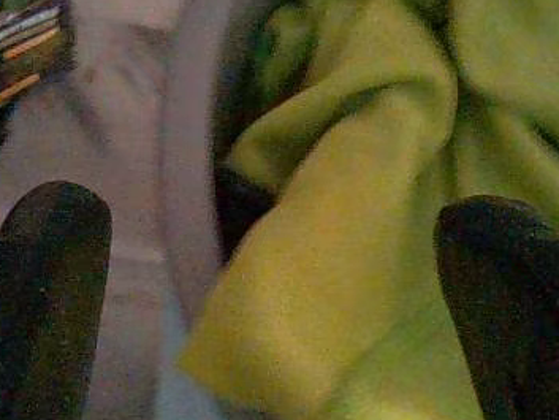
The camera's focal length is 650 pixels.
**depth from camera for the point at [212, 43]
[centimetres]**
19 centimetres or so.

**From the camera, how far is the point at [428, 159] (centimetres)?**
It's about 19 centimetres away.

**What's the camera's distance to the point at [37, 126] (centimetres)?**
It's roughly 78 centimetres from the lens.

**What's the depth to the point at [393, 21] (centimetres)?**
Roughly 20 centimetres from the viewpoint.

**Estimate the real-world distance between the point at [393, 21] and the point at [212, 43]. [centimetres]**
About 6 centimetres, straight-line.

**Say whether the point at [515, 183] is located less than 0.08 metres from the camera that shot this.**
no

